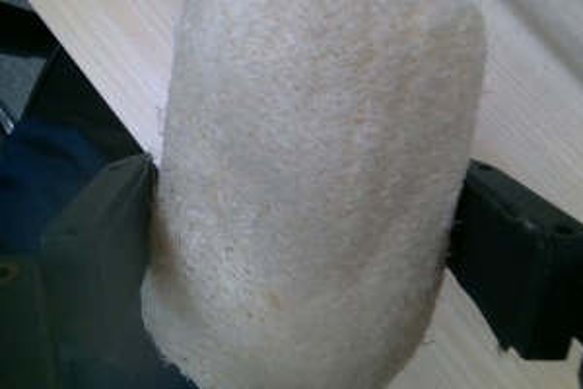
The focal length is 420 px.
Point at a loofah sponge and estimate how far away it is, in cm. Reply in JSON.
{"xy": [327, 82], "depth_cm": 6.3}
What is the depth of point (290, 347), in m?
0.076
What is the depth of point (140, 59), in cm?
23.8
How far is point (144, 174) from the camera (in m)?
0.091
